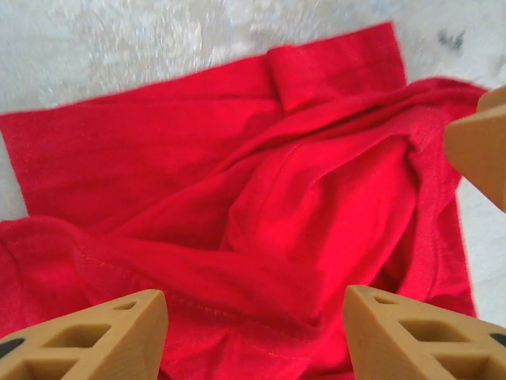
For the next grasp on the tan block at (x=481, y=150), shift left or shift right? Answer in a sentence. Aligning the TCP with the tan block at (x=481, y=150) requires a shift to the right.
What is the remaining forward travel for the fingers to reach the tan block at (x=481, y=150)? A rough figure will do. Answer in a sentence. Counting only the direction the gripper points, the tan block at (x=481, y=150) is ahead of the jaw tips by 0.03 metres.
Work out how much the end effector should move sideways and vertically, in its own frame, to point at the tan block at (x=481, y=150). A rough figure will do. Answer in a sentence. To center the tan block at (x=481, y=150) on the tool axis, the gripper moves 0.08 metres to the right and 0.04 metres up.
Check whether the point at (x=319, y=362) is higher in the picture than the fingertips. No.
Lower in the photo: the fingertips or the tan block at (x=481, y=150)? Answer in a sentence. The fingertips are lower in the photo.
